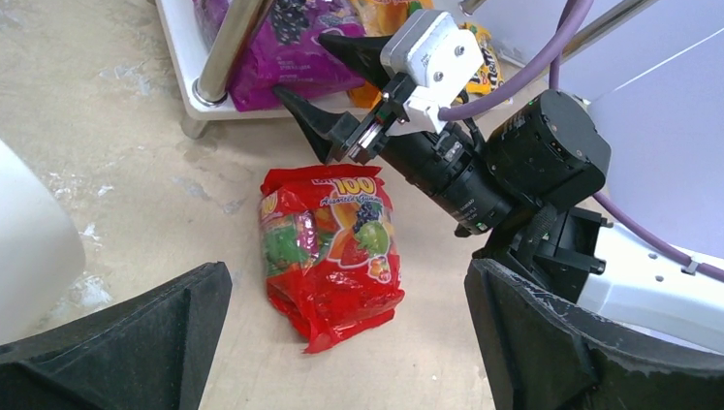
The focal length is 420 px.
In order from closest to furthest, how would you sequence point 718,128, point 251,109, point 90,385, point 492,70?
point 90,385 → point 251,109 → point 492,70 → point 718,128

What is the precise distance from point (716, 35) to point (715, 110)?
165 mm

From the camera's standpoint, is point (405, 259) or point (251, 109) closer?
point (251, 109)

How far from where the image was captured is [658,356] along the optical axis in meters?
0.063

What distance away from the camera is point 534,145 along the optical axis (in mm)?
256

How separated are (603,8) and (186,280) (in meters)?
0.906

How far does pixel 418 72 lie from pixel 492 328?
5.61 inches

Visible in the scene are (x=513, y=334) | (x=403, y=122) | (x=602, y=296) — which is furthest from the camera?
(x=602, y=296)

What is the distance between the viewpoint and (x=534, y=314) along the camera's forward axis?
9.3cm

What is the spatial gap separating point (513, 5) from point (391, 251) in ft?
1.975

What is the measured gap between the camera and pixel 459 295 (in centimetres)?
53.8

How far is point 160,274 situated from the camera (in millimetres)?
360

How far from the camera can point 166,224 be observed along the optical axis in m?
0.376

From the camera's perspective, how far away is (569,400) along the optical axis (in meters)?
0.077

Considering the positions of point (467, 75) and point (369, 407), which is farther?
point (369, 407)

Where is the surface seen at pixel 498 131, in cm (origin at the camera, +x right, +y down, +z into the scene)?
(9.4, -5.1, 28.4)

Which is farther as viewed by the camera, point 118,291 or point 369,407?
point 369,407

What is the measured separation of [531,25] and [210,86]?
698mm

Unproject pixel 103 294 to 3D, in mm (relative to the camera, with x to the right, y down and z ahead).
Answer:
(-205, 71, 333)

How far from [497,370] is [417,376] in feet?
1.228

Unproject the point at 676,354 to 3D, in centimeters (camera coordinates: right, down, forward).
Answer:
(5.0, 2.4, 6.5)

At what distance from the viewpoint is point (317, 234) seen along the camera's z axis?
0.372 meters

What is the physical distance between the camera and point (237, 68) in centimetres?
33.5
